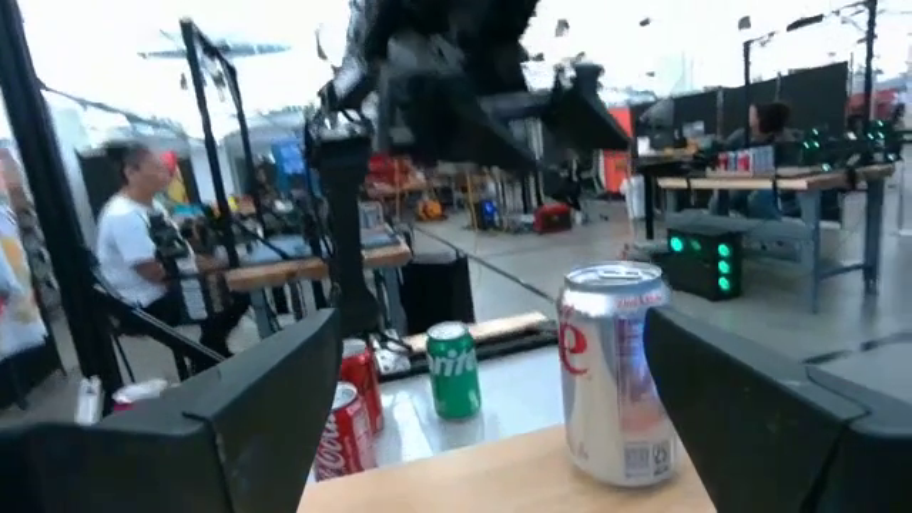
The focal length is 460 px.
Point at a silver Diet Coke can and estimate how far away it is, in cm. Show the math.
Position in the image: (622, 441)
Endpoints: (610, 262), (623, 484)
Size in the image = √((623 − 610)² + (484 − 262)²) = 222 px
Real size ≈ 12.8 cm
Distance = focal length × real size / size in the image = 460 × 12.8 / 222 = 26.5 cm
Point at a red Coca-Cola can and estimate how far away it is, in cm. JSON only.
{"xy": [346, 456], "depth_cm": 46.6}
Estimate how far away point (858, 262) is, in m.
3.265
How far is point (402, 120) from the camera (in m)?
0.285
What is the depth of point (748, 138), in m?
3.536
